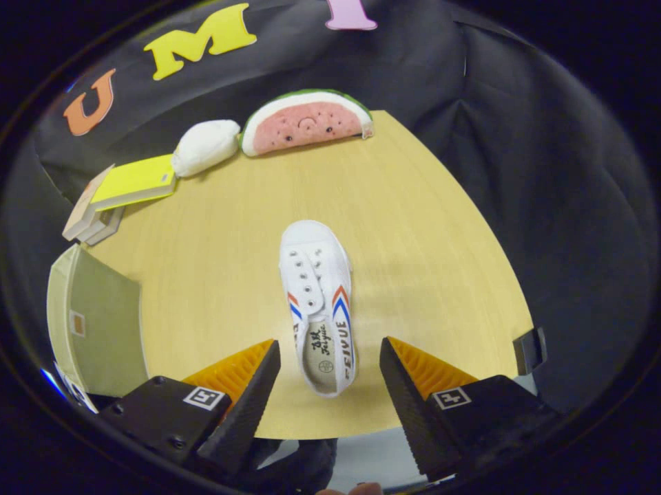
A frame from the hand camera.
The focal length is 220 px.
Input: What's the camera's distance to the point at 169,192, in cm?
Output: Roughly 43.0 cm from the viewpoint.
Input: Estimate how far the white plush seen at 205,146 lies from the watermelon-slice plush seen at 306,122 in the physical scene. Give it in cm.
Output: Just about 23.4 cm.
Input: Which is further into the scene, the pale wooden worktop seen at 429,240 or the white plush seen at 205,146?
Output: It would be the white plush.
Input: camera-to-point at 215,147 minus camera-to-point at 428,330, in cm?
Output: 18.3 cm more distance.
Input: The pale wooden worktop seen at 429,240 to the point at 215,147, how far, in cm?
Output: Roughly 48.5 cm in a straight line.
Input: Compute the depth of the watermelon-slice plush seen at 306,122 in camera coordinates. Give it in cm.
Output: Somewhere near 38.9 cm.
Input: Less than 40 cm from the camera: is that where the point at 509,294 is?
Output: Yes
